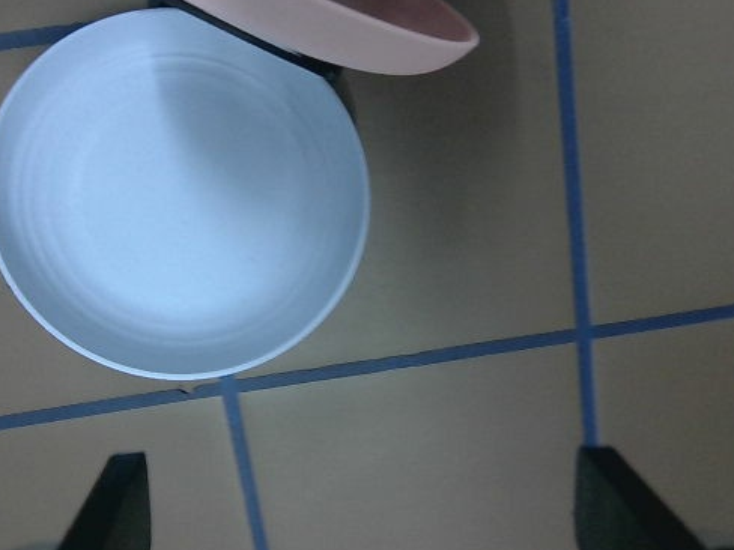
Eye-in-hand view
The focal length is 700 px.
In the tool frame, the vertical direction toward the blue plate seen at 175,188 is up.
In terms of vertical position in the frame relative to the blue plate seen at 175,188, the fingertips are further down.
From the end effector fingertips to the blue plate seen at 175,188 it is 28.6 cm.
